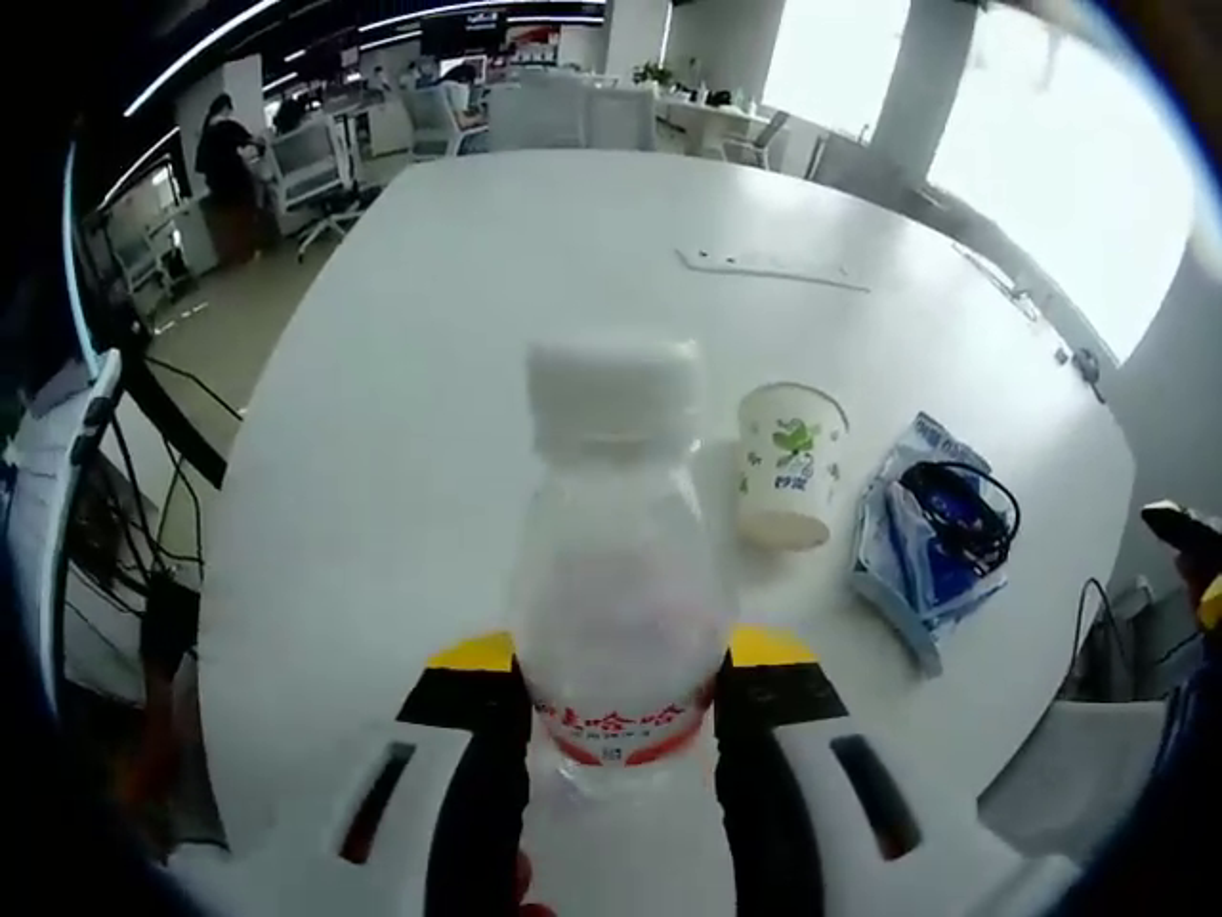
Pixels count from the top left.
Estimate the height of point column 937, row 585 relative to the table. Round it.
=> 3 cm
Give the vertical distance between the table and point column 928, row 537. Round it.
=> 4 cm
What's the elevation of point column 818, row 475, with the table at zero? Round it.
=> 5 cm
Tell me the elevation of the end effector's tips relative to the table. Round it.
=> 8 cm
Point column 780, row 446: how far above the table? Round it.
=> 5 cm
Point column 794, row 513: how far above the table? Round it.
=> 5 cm
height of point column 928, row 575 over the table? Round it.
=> 3 cm
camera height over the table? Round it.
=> 21 cm
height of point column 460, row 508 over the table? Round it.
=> 0 cm
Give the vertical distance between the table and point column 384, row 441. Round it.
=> 0 cm
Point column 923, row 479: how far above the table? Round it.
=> 2 cm
